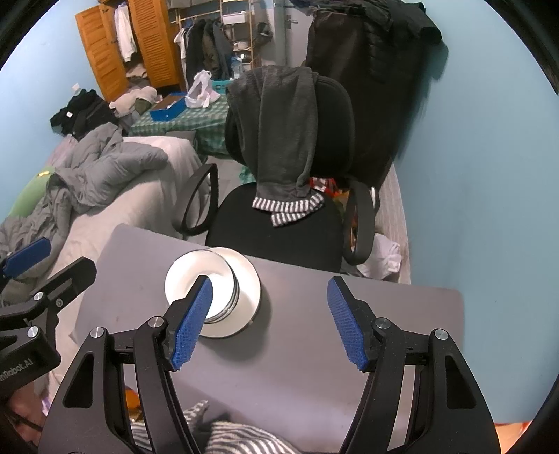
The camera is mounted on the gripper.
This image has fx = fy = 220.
distance from the surface at (361, 103) to the surface at (171, 349) is roughly 0.960 m
distance from the surface at (289, 173) to the surface at (199, 307) is roughly 0.706 m
distance from the surface at (150, 121) to the surface at (111, 107) is roughly 0.583 m
Depth-wise, the surface at (111, 107) exceeds the surface at (199, 307) by 1.284 m.
